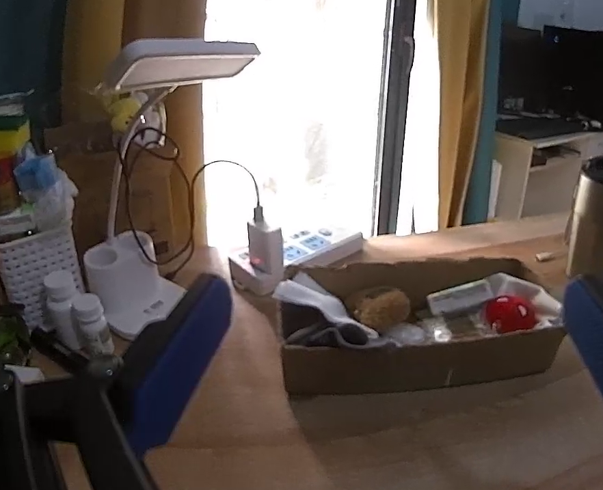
What is the distance between the camera and the point at (424, 113)? 113.3 cm.
How far into the scene is the point at (125, 163), counting from the camera? 42.5 cm.
depth from camera for the point at (288, 98) 139.3 cm.
Can you measure the point at (357, 124) to the point at (364, 359)? 122.1 cm.
the point at (398, 229) further than 210 cm from cam
Return a boolean. False
